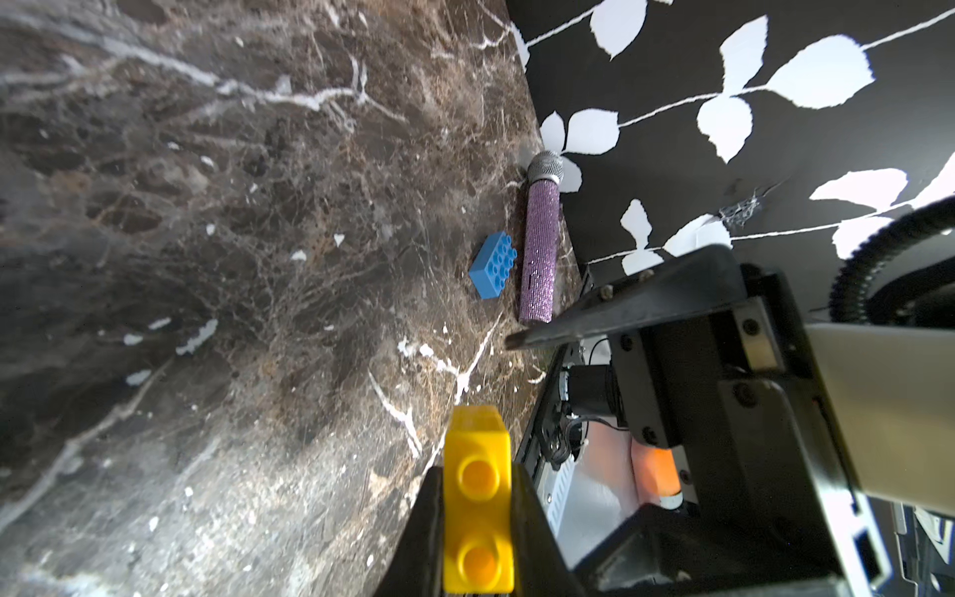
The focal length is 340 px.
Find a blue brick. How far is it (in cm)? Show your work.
Pixel: (495, 257)
Edges: (478, 293), (508, 236)
Size in the image = sqrt((508 - 478)**2 + (293 - 236)**2) = 64 px
True size ~ 6.6 cm
Depth = focal length * true size / size in the image = 340 * 6.6 / 64 = 35.1 cm
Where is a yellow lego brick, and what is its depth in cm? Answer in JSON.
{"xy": [479, 550], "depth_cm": 7.0}
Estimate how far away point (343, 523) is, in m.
0.181
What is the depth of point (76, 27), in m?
0.122
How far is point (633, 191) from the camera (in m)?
0.606
